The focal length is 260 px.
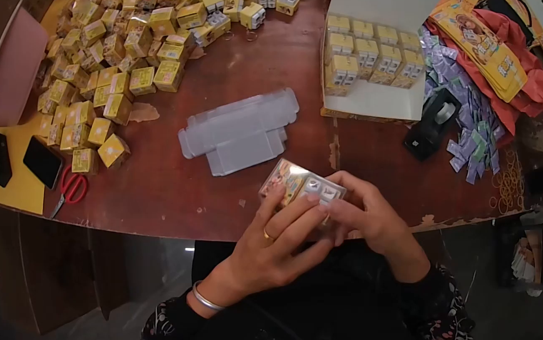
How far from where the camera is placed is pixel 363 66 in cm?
45.3

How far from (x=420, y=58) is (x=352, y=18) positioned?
6.31 inches

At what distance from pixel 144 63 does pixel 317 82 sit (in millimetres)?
368

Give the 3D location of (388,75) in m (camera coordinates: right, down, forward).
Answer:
(0.234, -0.192, 0.456)

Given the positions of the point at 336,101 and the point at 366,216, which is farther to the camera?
the point at 336,101

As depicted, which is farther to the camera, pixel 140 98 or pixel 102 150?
pixel 140 98

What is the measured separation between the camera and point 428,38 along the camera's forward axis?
0.491 m

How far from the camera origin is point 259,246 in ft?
0.881

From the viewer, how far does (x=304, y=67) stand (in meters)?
0.497

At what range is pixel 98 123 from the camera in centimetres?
41.3

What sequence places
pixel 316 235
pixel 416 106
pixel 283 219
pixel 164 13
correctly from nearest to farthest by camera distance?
pixel 283 219, pixel 316 235, pixel 164 13, pixel 416 106

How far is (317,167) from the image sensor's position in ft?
1.496

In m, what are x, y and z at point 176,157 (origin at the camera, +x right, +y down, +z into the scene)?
(-0.173, -0.022, 0.446)

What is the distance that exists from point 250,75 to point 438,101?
39.1cm

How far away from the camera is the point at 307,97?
47.9cm

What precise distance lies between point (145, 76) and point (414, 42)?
0.553 m

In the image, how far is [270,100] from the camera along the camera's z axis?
17.30 inches

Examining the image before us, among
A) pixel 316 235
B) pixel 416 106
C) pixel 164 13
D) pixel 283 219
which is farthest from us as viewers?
pixel 416 106

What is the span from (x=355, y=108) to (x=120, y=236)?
0.968 meters

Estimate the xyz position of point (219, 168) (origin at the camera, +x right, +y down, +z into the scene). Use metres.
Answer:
(-0.087, -0.003, 0.420)

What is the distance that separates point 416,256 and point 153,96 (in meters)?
0.533

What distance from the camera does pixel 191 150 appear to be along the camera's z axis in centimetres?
42.1

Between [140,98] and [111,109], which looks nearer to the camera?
[111,109]
